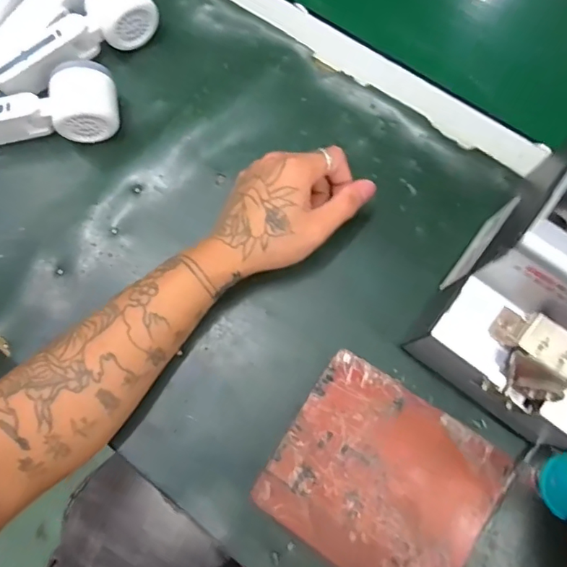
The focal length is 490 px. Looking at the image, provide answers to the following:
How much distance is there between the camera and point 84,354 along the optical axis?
0.354 m

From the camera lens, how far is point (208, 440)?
1.323ft

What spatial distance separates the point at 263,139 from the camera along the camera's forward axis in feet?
1.524

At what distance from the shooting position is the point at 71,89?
1.389 ft

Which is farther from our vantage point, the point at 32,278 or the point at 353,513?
the point at 32,278

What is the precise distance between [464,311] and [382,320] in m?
0.088

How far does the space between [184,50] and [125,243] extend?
21.3cm

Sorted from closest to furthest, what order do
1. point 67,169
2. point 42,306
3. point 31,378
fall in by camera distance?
point 31,378 → point 42,306 → point 67,169

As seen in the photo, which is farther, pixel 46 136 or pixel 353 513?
pixel 46 136

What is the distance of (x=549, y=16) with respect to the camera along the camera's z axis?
2.959 feet

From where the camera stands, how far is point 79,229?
44.3cm

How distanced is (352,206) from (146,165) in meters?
0.201

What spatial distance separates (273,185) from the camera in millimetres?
382

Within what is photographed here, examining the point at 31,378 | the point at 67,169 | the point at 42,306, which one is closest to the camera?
the point at 31,378

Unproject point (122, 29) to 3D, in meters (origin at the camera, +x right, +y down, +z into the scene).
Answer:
(-0.155, -0.245, 0.454)

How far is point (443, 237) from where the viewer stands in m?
0.454

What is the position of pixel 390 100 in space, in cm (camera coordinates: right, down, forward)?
(10.1, -17.7, 47.8)

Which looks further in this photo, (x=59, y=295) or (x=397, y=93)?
(x=397, y=93)

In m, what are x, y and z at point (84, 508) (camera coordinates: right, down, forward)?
(-0.213, 0.238, 0.518)

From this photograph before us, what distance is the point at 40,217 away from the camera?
1.460 ft

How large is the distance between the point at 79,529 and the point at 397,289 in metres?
0.405

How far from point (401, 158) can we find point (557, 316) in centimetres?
19.6

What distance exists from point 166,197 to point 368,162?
193mm
